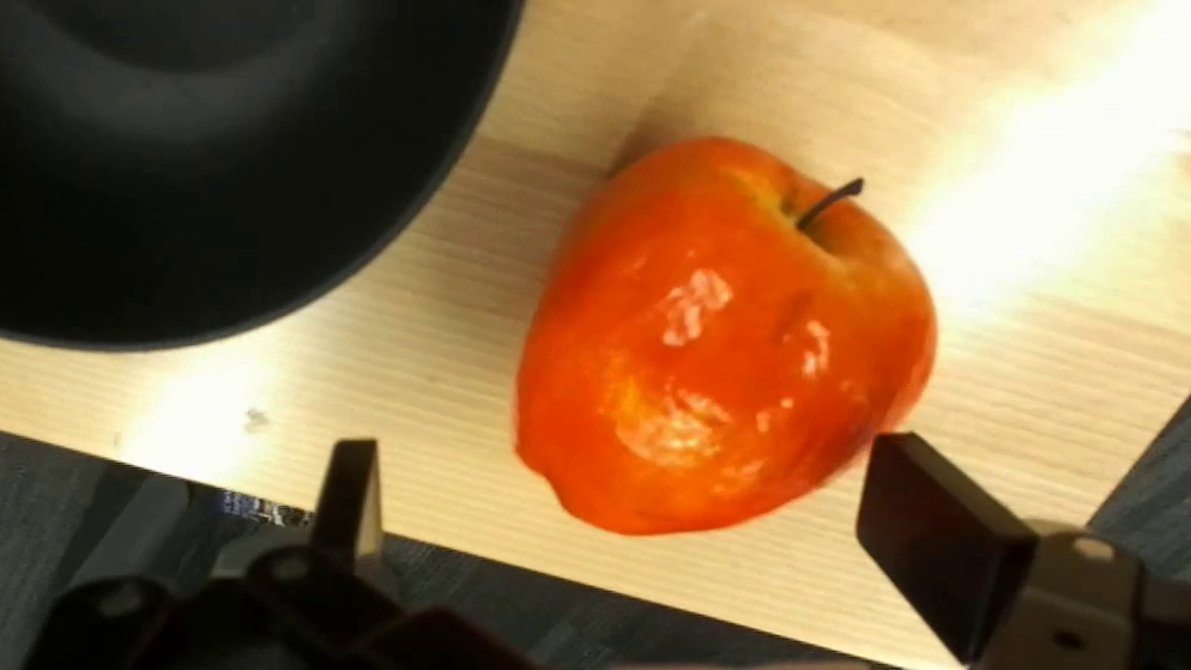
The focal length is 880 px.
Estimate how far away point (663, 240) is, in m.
0.156
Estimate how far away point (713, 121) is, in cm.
20.2
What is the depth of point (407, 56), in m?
0.178
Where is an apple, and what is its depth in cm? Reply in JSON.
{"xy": [726, 346], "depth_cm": 15.3}
